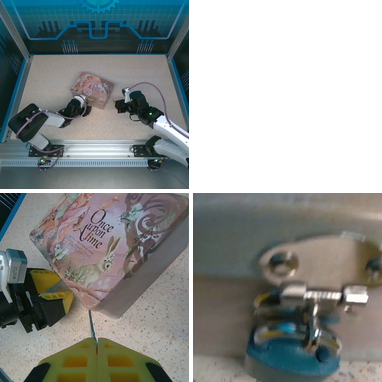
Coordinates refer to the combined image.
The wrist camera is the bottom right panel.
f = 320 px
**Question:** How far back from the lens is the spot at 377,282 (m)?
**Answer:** 0.056 metres

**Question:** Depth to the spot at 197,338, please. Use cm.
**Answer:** 9.8 centimetres

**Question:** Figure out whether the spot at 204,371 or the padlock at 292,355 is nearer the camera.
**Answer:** the padlock at 292,355

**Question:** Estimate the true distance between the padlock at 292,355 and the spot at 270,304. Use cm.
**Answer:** 2.0 centimetres

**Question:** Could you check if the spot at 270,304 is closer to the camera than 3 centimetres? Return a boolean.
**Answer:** false

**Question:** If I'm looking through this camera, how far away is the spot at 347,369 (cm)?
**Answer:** 12.2 centimetres

